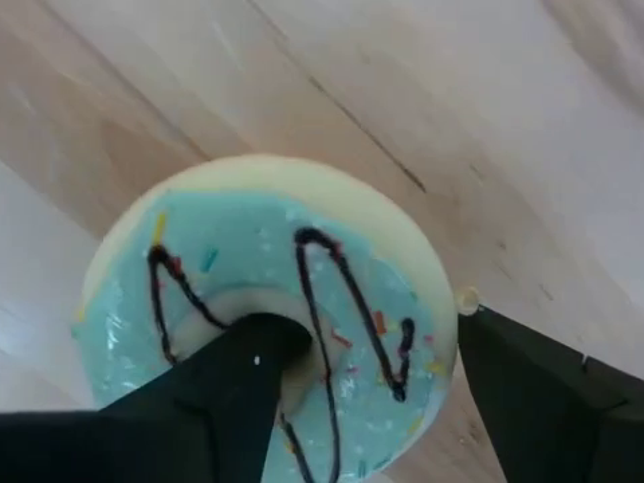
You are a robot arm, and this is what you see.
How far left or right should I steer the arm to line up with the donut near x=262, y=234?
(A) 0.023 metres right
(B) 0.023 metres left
B
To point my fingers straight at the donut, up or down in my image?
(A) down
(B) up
B
